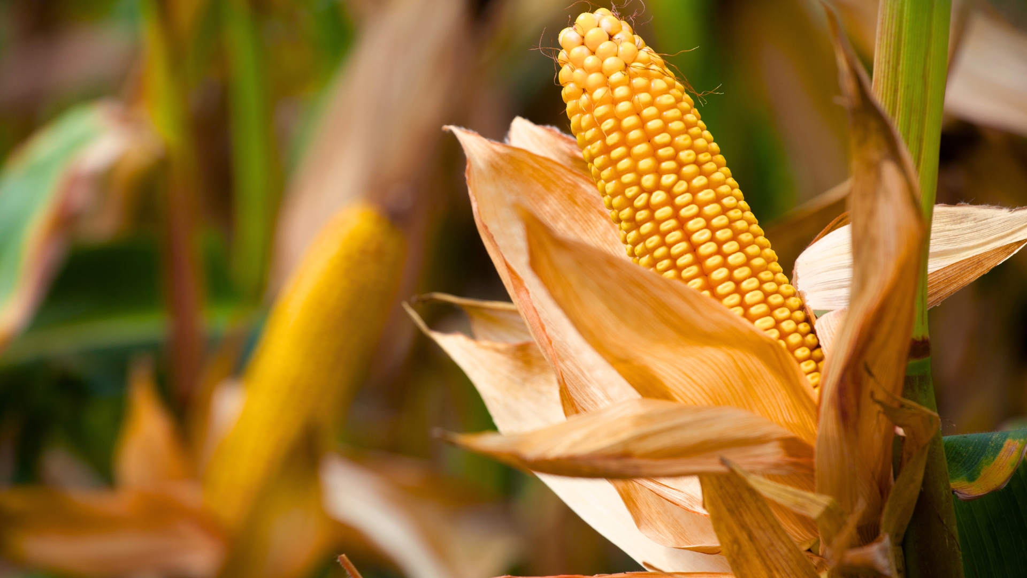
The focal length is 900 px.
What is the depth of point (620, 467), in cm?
28.4
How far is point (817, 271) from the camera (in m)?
0.368
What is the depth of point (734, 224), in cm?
35.4
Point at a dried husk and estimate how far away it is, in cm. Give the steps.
Position in the image: (870, 306)
Edge pixels: (829, 10), (861, 533)
Apparent span = √((861 - 829)² + (533 - 10)²) = 524 px
Real span ≈ 16.3 cm
Distance from the camera = focal length × real span / apparent span = 900 × 16.3 / 524 = 28.0 cm
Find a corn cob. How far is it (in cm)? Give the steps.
Position in the image: (672, 181)
Edge pixels: (570, 27), (813, 385)
Apparent span = √((813 - 570)² + (385 - 27)²) = 433 px
Real span ≈ 16.9 cm
Distance from the camera = focal length × real span / apparent span = 900 × 16.9 / 433 = 35.1 cm
